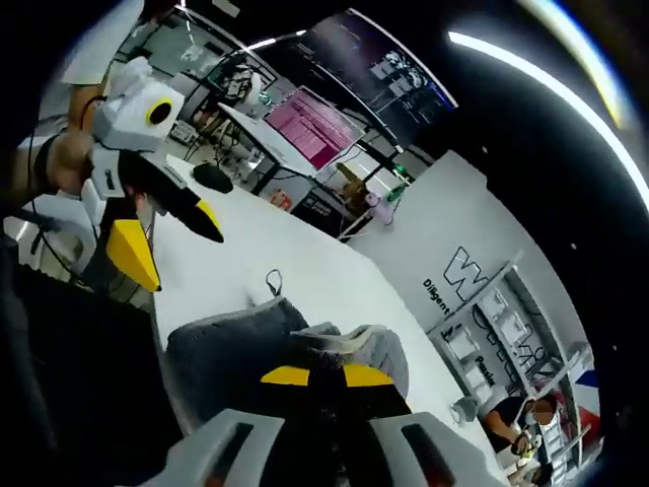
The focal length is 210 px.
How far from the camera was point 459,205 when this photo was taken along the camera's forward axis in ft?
7.84

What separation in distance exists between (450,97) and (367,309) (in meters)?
0.84

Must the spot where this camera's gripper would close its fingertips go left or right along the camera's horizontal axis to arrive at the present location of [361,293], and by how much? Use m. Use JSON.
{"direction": "right", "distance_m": 0.096}

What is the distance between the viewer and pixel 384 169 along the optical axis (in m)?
3.57

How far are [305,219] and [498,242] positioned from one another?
8.218ft

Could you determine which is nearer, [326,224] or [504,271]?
[504,271]

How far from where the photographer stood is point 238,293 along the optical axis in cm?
25.1

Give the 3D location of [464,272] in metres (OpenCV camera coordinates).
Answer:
(1.759, 0.135, 2.316)

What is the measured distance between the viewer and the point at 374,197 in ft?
7.28

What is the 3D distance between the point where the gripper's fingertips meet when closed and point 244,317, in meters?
0.13

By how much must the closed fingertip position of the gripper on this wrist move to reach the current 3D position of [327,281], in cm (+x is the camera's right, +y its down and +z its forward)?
(-1.0, -0.8, 37.8)

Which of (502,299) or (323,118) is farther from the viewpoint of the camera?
(502,299)

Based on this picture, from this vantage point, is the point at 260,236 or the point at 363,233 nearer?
the point at 260,236

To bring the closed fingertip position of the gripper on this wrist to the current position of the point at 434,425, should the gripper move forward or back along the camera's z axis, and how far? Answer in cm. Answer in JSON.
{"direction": "back", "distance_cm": 7.9}

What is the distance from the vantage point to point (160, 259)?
181 millimetres

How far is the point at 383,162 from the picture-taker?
3598 millimetres

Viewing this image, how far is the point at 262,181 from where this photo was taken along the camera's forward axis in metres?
0.81

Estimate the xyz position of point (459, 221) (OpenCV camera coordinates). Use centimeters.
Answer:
(175.0, -52.6, 238.8)

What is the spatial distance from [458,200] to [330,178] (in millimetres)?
1738

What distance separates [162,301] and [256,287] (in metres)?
0.14

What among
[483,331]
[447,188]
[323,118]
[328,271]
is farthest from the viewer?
[447,188]

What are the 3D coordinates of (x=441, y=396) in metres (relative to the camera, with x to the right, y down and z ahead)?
(0.398, 0.465, 0.555)

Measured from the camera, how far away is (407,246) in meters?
2.69

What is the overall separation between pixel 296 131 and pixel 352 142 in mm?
206

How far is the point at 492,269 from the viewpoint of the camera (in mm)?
2120

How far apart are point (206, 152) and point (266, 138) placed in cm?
242.2

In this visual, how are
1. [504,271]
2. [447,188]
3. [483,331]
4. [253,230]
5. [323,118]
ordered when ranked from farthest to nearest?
1. [447,188]
2. [483,331]
3. [504,271]
4. [323,118]
5. [253,230]
